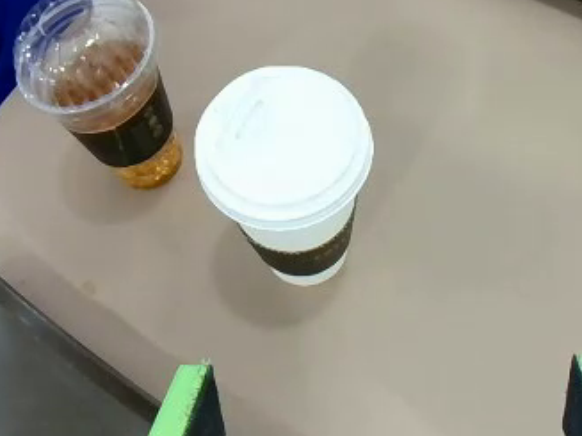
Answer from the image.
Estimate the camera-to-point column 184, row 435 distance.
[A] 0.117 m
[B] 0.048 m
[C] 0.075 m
[A] 0.117 m
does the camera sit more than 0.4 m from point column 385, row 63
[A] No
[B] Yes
[B] Yes
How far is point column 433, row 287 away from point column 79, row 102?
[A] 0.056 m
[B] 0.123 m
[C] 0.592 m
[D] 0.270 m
[D] 0.270 m
